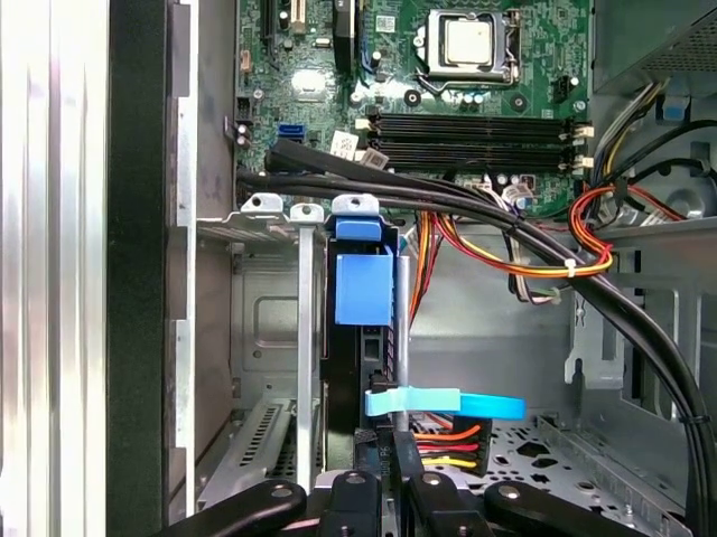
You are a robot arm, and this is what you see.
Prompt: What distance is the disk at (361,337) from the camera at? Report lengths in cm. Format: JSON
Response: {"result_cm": 16.9}

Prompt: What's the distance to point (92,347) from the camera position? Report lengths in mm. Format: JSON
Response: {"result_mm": 313}

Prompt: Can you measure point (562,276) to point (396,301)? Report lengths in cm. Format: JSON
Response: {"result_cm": 10.9}

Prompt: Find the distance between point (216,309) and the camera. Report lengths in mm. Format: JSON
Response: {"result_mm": 272}

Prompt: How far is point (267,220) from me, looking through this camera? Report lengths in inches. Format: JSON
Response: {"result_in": 7.2}

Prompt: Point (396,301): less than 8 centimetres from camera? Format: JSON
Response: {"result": false}

